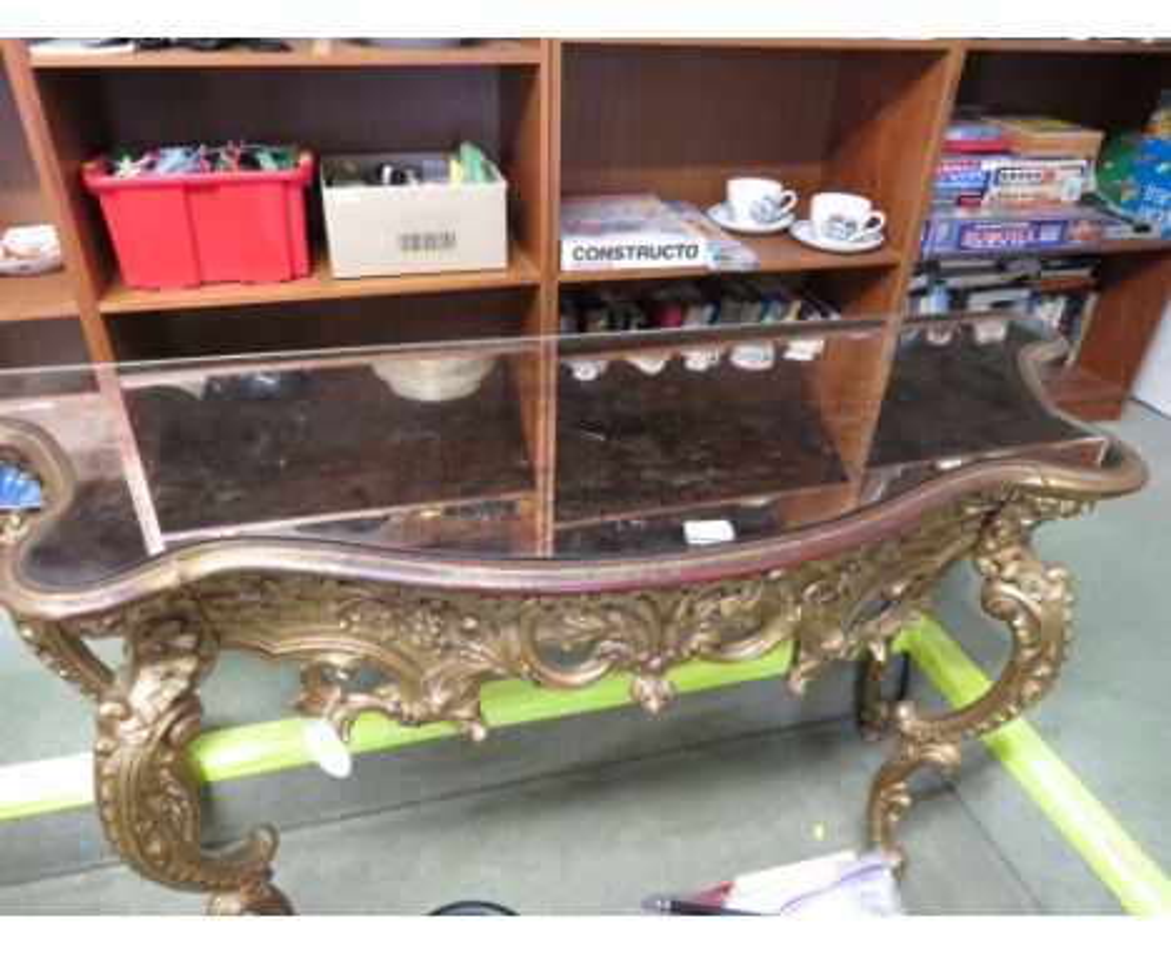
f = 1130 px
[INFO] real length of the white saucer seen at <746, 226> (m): 0.15
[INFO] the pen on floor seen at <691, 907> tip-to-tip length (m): 0.16
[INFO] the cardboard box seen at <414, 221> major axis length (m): 0.29
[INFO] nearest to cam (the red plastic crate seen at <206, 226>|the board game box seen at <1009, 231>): red plastic crate
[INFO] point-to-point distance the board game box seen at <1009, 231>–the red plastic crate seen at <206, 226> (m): 1.47
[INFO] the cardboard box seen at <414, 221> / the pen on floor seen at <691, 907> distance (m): 1.09
